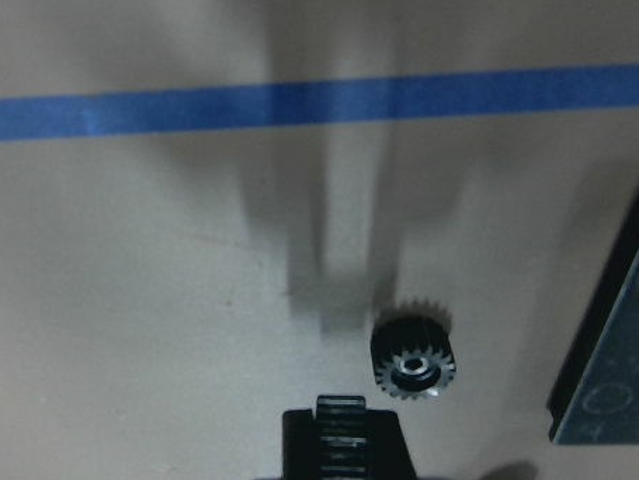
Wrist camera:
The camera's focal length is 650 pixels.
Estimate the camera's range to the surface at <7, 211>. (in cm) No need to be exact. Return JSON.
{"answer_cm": 15}
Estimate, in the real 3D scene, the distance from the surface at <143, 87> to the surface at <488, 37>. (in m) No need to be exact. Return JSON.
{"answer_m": 0.07}
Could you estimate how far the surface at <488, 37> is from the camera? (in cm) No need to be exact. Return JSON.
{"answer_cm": 13}
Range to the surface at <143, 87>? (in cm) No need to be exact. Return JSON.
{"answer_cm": 13}
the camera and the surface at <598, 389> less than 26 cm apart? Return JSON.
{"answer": true}
